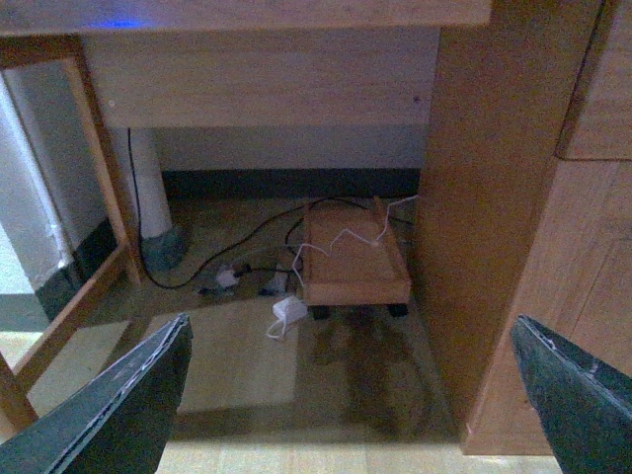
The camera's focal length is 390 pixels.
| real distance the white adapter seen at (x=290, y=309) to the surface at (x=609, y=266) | 67.2cm. |
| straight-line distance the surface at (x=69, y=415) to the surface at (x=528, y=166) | 48.7cm. |
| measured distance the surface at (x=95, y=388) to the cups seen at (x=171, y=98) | Not in the image. |
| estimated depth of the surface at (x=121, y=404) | 7.1cm. |
